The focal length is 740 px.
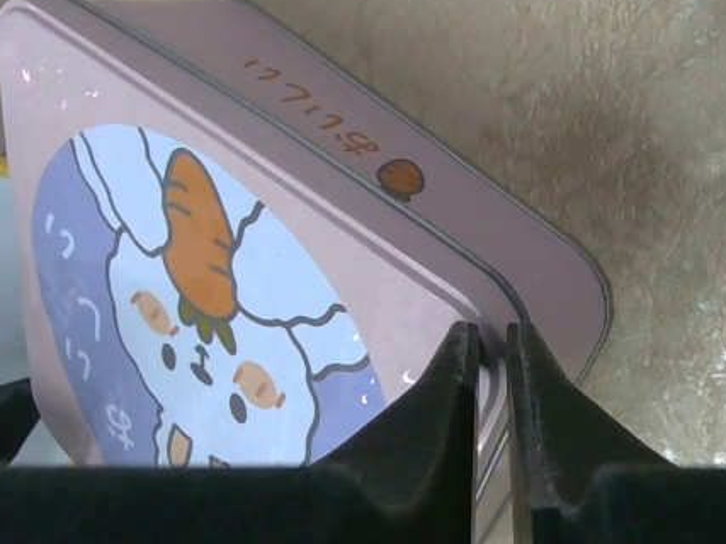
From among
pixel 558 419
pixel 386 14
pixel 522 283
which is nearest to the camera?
pixel 558 419

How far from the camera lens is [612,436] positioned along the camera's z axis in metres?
0.084

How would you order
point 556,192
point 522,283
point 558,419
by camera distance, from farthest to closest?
point 556,192 > point 522,283 > point 558,419

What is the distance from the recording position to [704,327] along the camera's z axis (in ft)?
0.568

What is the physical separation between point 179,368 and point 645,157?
0.484 ft

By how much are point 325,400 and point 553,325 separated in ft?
0.196

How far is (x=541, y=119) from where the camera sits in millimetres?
189

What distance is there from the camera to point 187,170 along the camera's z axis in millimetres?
193

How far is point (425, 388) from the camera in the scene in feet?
0.347

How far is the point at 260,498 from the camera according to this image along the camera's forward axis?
0.035 meters

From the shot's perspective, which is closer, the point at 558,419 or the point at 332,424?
the point at 558,419

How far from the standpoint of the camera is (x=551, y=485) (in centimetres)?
6.9

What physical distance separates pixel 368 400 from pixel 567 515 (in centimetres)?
13.8

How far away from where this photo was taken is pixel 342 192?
16.8 cm

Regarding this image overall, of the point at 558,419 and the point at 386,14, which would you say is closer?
the point at 558,419

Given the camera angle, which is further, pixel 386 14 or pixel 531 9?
pixel 386 14

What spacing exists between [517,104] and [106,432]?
7.43 inches

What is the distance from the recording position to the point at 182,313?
0.221 metres

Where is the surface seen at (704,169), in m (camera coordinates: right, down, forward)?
(0.080, -0.024, 0.162)

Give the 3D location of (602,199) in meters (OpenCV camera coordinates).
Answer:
(0.062, -0.019, 0.183)

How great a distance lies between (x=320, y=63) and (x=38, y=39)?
75 millimetres

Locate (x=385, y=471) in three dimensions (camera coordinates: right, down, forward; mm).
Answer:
(3, 20, 76)

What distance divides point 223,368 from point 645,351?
116 millimetres
